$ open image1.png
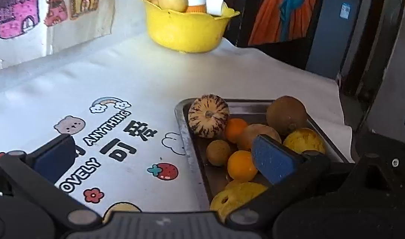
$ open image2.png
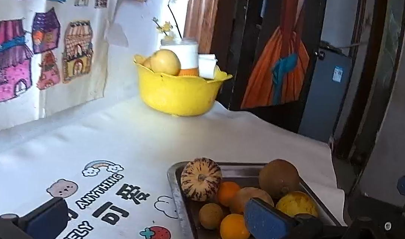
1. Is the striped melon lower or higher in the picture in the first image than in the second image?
higher
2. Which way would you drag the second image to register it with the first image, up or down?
up
